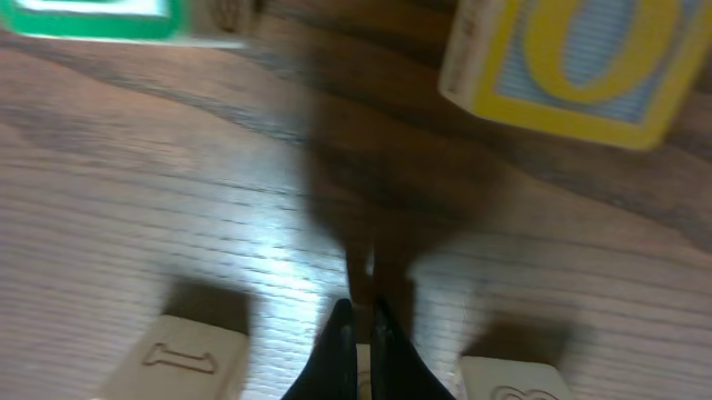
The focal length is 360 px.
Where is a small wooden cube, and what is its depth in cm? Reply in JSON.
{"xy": [497, 379], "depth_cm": 10.4}
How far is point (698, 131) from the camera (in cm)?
8.2
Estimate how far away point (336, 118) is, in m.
0.087
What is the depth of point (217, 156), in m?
0.092
